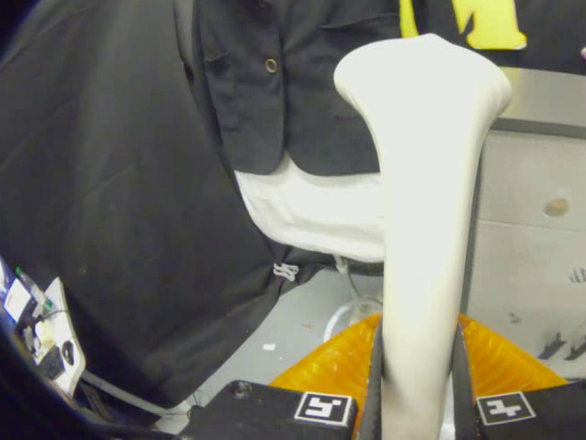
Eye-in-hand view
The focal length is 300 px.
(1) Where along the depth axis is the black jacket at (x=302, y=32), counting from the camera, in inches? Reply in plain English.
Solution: The black jacket at (x=302, y=32) sits 12.6 inches from the camera.
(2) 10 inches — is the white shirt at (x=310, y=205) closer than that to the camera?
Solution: No.
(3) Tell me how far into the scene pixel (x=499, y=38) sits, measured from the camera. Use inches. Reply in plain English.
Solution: From where the picture was taken, pixel (x=499, y=38) is about 18.6 inches away.
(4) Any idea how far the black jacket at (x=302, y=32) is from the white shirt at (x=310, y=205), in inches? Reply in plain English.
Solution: The direct distance between the black jacket at (x=302, y=32) and the white shirt at (x=310, y=205) works out to 11.3 inches.
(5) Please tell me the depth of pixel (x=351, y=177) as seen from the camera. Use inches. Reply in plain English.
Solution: Pixel (x=351, y=177) is at a depth of 16.0 inches.
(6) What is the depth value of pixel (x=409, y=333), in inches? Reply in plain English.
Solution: The distance from the camera to pixel (x=409, y=333) is 4.2 inches.
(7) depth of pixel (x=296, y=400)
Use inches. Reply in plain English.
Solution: The estimated depth of pixel (x=296, y=400) from the camera is 2.9 inches.
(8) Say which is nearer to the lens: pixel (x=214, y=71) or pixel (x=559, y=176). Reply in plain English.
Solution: Measured from the camera, the closer of pixel (x=214, y=71) and pixel (x=559, y=176) is pixel (x=559, y=176).
